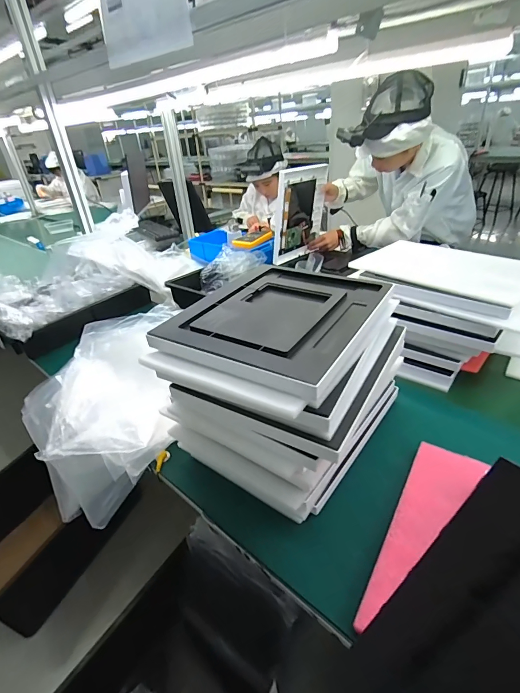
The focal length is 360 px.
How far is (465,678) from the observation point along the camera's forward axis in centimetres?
26.4

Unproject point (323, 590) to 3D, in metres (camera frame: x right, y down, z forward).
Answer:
(0.076, 0.292, 0.428)

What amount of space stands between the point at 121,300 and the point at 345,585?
0.942m

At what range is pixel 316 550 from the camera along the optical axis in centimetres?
46.9

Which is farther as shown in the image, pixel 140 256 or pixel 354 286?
pixel 140 256

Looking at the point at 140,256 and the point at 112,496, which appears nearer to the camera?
the point at 112,496

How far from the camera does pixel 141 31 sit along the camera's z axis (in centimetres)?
69.5

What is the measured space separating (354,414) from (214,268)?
0.808 meters

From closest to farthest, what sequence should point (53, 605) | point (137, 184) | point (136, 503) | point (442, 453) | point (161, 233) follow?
1. point (442, 453)
2. point (53, 605)
3. point (136, 503)
4. point (161, 233)
5. point (137, 184)

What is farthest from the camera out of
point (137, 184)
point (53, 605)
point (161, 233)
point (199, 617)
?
point (137, 184)

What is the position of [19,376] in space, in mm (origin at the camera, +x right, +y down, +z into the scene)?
(-1379, 172, 2054)

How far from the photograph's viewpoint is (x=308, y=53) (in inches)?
22.76

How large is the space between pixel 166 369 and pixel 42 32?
2.637 meters

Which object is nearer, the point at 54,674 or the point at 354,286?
the point at 354,286

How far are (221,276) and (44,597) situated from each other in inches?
44.11

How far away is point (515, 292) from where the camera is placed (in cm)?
73.4

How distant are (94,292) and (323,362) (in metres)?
0.844

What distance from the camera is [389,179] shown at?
1313 millimetres

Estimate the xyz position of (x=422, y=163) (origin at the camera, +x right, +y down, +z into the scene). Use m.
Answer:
(0.517, -0.580, 1.137)

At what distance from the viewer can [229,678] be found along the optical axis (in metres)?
0.876

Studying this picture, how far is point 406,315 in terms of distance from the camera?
0.726 m

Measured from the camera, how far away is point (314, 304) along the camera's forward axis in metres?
0.535

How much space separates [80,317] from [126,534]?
31.18 inches
